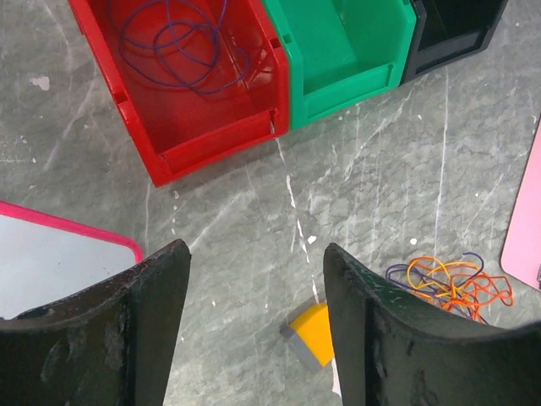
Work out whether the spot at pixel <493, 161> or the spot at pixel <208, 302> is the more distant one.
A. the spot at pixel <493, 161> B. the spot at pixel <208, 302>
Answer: A.
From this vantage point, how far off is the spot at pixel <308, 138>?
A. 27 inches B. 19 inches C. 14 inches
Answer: C.
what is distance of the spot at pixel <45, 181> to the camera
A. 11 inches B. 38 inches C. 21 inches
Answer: A.
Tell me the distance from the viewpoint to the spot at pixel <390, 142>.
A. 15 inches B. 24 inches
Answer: A.
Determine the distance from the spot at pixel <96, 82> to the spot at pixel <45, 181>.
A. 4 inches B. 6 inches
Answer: A.
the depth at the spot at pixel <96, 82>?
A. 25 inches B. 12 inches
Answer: B.
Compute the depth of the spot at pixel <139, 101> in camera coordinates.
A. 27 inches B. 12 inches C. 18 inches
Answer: B.
